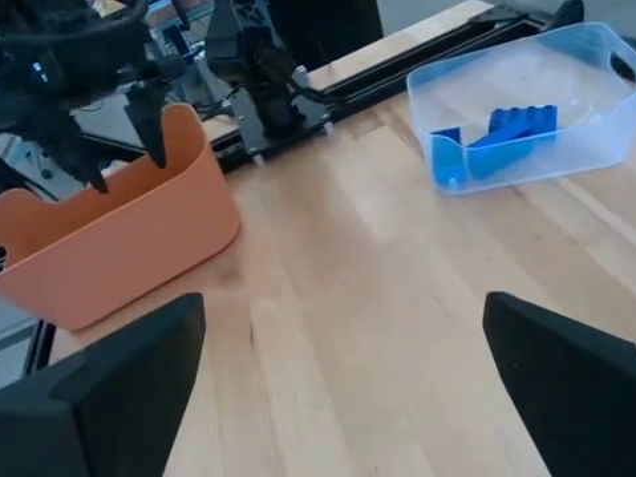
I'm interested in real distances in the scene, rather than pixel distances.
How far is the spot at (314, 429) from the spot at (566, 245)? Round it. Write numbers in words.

ten inches

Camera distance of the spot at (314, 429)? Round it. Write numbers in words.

twelve inches

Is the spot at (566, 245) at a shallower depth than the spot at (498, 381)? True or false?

false

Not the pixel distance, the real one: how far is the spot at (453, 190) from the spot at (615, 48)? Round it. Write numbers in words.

eight inches

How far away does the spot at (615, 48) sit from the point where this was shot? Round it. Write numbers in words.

sixteen inches

